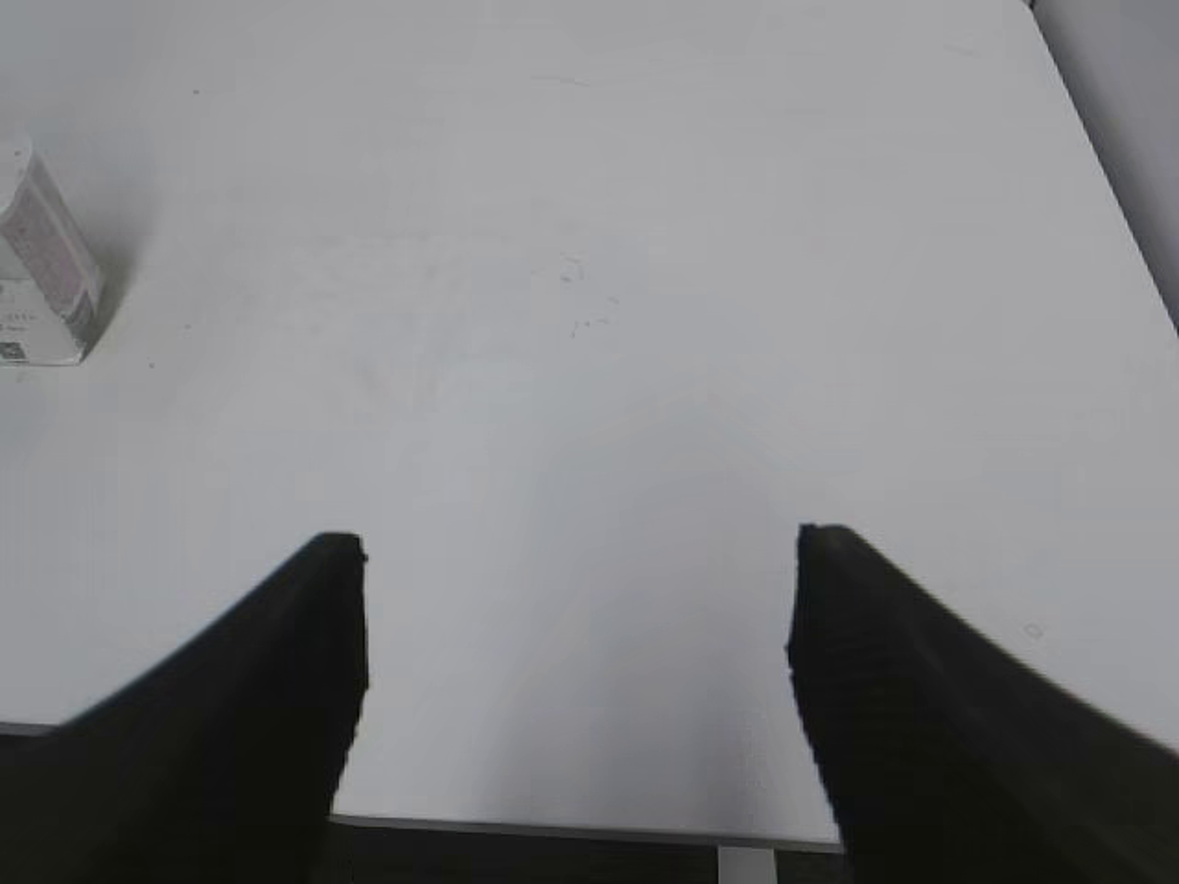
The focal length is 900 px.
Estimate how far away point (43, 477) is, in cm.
39.9
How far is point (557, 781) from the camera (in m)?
0.336
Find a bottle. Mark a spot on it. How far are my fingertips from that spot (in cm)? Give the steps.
Where the fingertips would meet: pixel (585, 598), depth ≈ 12.1 cm
Bottle: pixel (41, 258), depth ≈ 39.3 cm
Ahead = object depth - fingertip depth = 39.3 - 12.1 = 27.2 cm
Right of the fingertips ≈ -23.7 cm
Down from the fingertips ≈ -9.0 cm
Distance = √(ahead² + right² + down²) = √(27.2² + (-23.7)² + (-9.0)²) = 37.2 cm
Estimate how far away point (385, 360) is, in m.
0.448
